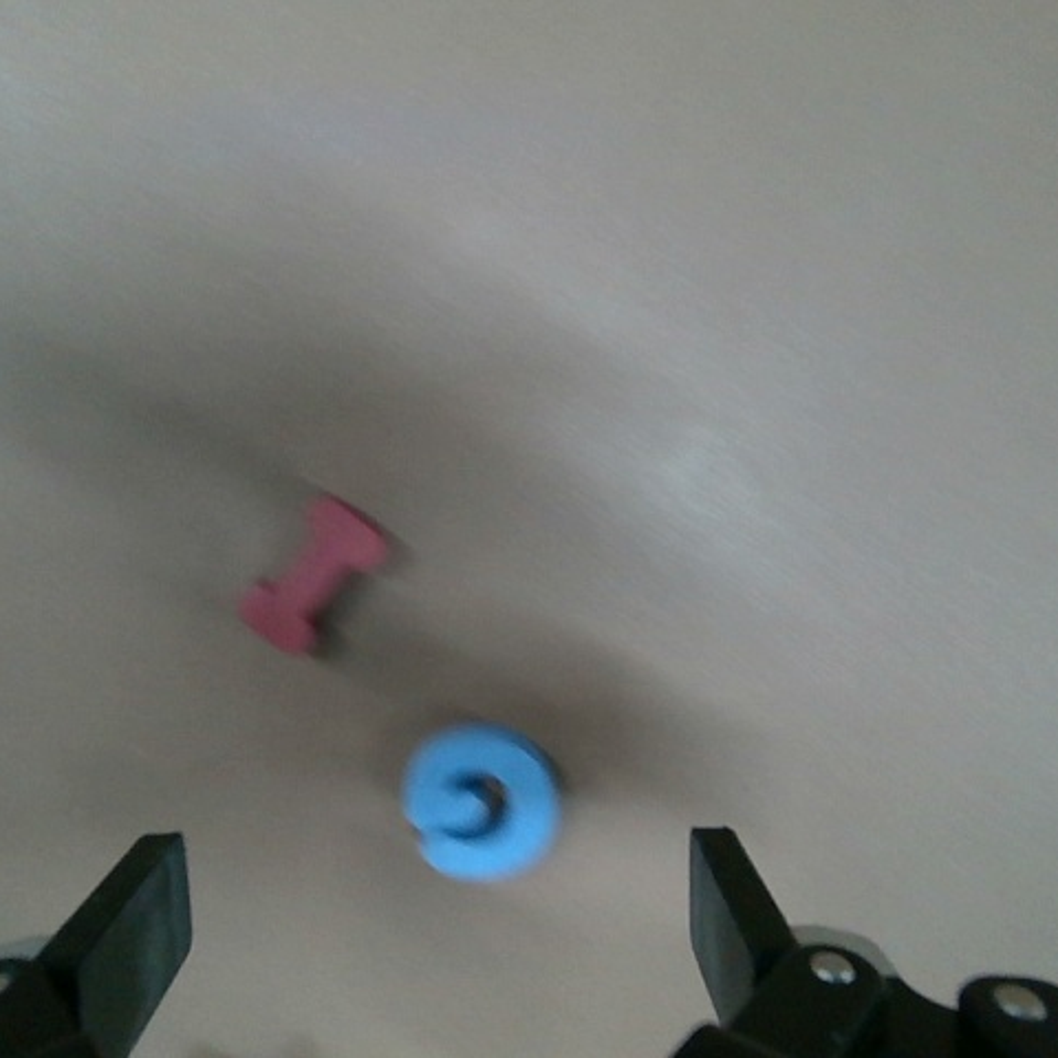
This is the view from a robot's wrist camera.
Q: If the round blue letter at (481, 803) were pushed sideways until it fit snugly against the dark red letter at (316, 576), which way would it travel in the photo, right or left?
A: left
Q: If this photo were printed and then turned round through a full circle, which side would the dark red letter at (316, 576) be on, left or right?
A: left
